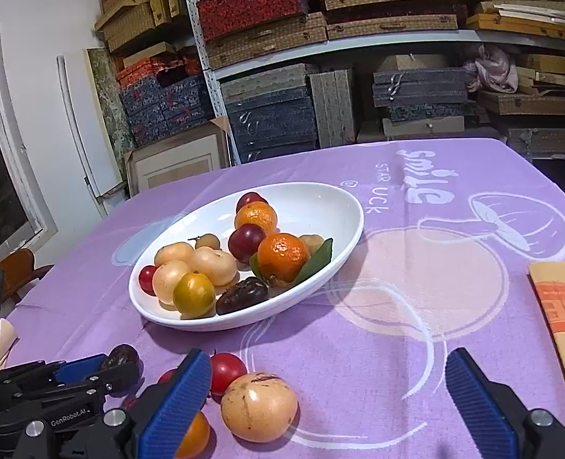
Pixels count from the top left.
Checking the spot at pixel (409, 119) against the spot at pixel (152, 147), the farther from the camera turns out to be the spot at pixel (152, 147).
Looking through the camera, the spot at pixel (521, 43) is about 85.5 centimetres away.
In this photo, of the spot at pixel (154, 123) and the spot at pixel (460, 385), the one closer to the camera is the spot at pixel (460, 385).
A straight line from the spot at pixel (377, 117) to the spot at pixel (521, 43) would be 75.8 centimetres long.
